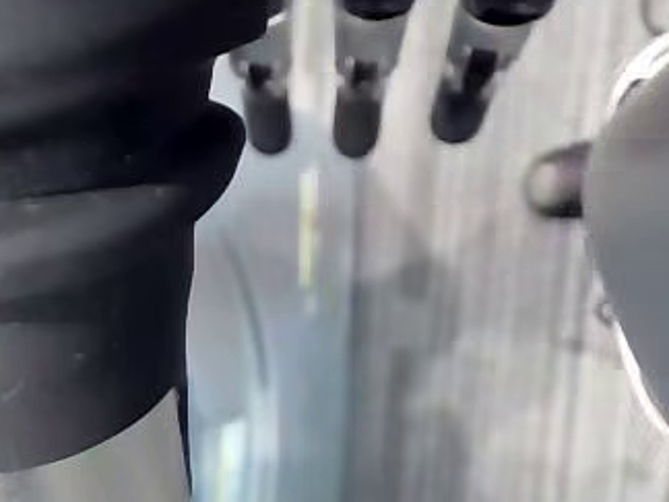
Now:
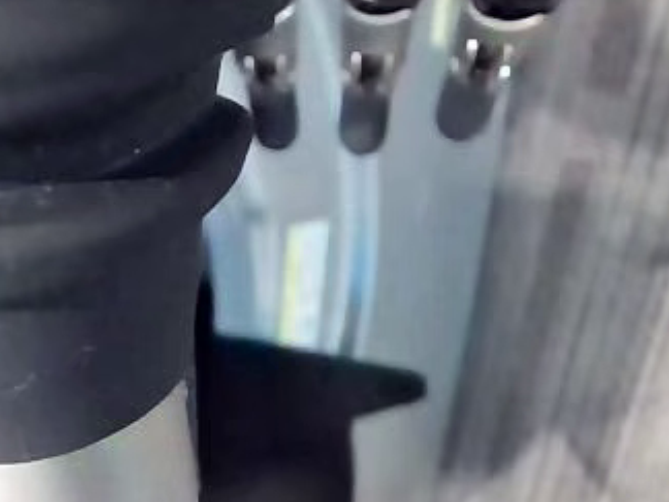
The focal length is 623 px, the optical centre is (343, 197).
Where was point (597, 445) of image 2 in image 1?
out of view
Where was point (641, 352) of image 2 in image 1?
[467, 484]
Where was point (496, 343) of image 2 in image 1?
[358, 494]
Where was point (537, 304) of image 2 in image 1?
[389, 455]
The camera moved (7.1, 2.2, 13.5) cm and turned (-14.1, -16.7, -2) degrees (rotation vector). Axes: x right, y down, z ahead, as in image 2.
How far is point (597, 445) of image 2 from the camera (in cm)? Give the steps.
Match in image 1: out of view, so can't triangulate
Estimated depth ≈ 49.7 cm
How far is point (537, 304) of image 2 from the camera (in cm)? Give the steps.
Match in image 1: (389, 455)
Lens distortion: small
Corrected for the turn = (389, 455) rotated by (14.1, 16.7, 2) degrees = (565, 303)
Parallax in x = 565 - 537 = 28 px
Pixels from centre = 565 - 343 = 222 px
Depth = (focal length * move right - pixels from centre * move ahead) / parallax = (623 * 7.1 - 222 * 13.5) / 28 = (4423.3 - 2997) / 28 = 1426.3 / 28 = 50.9 cm
